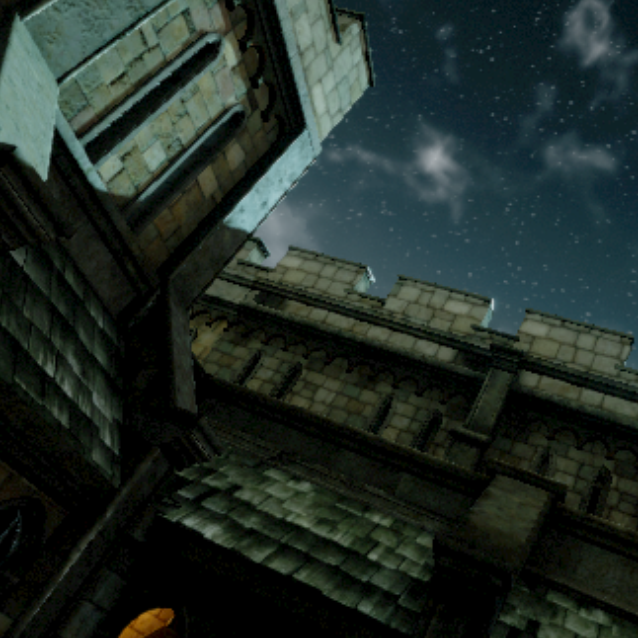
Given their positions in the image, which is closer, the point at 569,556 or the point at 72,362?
the point at 72,362

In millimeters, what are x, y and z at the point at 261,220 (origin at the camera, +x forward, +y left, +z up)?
(9397, 788, 1418)

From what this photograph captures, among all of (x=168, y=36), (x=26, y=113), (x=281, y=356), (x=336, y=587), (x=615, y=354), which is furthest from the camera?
(x=281, y=356)

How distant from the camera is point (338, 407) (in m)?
12.6

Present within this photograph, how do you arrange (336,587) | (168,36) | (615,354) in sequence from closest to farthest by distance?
(336,587) < (168,36) < (615,354)

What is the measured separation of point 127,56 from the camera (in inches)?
279

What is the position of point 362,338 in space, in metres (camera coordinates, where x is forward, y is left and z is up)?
(13.31, -0.96, -0.44)

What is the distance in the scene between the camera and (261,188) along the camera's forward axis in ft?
30.2

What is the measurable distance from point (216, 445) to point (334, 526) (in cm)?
156

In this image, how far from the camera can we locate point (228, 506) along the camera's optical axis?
22.9 feet

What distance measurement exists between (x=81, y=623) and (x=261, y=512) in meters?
1.93

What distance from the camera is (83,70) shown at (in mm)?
6693

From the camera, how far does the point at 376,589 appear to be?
19.4 ft

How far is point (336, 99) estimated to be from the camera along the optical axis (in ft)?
34.0

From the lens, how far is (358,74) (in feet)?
35.2

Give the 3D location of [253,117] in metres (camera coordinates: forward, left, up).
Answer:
(9.06, 0.86, 2.79)

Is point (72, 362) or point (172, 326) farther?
point (172, 326)

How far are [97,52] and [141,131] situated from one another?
1133 millimetres

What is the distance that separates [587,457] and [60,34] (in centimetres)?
987

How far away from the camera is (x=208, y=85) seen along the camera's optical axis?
8179mm

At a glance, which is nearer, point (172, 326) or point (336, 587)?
point (336, 587)

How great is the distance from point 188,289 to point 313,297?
5996 millimetres

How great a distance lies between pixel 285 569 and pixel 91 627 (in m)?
1.96
